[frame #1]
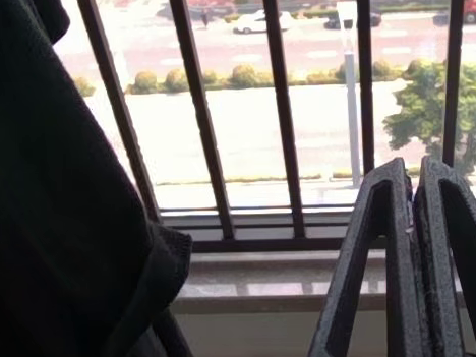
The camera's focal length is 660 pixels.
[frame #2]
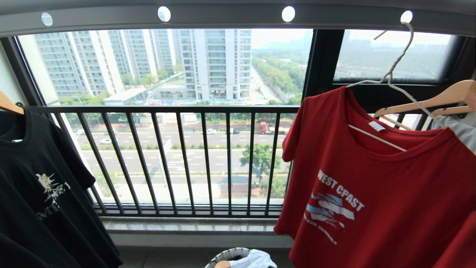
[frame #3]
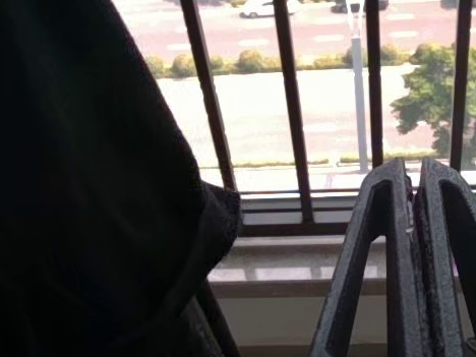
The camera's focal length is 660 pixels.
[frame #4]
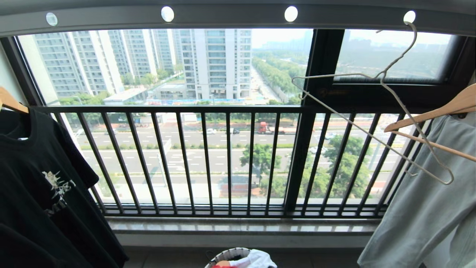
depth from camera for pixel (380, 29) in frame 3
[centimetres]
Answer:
100.8 centimetres
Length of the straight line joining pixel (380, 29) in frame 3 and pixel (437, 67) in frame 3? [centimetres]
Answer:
11.3 centimetres
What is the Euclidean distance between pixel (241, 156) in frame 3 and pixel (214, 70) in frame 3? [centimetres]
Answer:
18.5 centimetres
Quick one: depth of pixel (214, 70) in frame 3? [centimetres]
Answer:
110.7 centimetres
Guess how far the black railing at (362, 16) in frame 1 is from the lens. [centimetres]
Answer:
97.0 centimetres
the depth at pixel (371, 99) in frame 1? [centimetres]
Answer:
105.8 centimetres
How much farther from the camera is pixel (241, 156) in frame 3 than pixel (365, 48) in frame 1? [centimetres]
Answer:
22.5 centimetres
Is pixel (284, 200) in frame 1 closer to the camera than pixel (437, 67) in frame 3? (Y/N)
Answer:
N
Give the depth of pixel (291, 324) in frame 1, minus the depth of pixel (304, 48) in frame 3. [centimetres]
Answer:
20.0 centimetres
